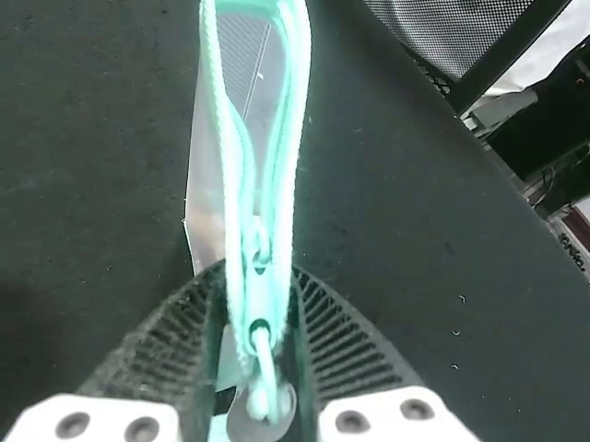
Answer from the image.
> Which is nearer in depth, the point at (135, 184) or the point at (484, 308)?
the point at (135, 184)
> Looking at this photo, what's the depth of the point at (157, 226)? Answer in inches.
about 11.9 inches
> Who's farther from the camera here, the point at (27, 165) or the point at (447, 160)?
the point at (447, 160)
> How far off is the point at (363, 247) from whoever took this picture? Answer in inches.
about 13.9 inches
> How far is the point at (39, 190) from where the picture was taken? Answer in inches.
about 11.3 inches
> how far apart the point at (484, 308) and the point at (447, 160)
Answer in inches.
about 5.9 inches
